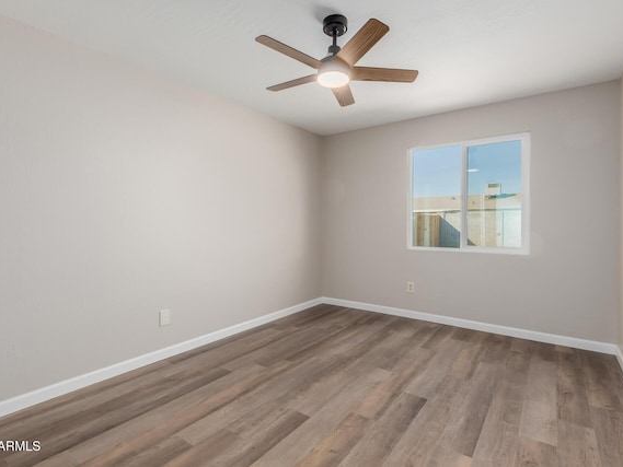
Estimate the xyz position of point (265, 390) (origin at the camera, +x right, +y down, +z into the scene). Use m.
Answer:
(-0.32, 1.09, 2.23)

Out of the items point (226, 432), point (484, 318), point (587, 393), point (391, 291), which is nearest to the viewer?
point (226, 432)

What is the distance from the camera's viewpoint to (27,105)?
2.04m

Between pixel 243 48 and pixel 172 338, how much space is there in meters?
2.43

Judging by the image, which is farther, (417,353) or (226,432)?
(417,353)

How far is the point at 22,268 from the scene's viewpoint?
80.0 inches

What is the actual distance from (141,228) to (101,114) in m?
0.88

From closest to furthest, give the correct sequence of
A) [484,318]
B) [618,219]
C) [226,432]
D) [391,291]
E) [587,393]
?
[226,432] < [587,393] < [618,219] < [484,318] < [391,291]

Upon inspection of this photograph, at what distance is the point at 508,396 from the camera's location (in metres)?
2.14

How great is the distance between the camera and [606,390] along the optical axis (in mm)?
2200

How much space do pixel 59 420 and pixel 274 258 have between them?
2.38 meters

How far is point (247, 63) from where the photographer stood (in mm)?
2538

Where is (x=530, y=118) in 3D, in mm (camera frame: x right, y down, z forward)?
(2136, -1121, 3143)

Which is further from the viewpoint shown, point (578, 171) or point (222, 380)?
point (578, 171)

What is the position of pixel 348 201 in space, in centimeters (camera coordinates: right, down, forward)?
(51, -43, 440)

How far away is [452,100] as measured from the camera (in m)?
3.25

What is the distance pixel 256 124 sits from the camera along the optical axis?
3.62 metres

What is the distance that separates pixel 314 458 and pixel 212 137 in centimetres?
275

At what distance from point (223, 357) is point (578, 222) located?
3.40m

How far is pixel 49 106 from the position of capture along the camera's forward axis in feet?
7.00

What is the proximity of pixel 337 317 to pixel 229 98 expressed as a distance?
8.98 ft

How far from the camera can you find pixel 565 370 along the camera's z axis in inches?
99.2

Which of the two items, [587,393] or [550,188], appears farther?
[550,188]
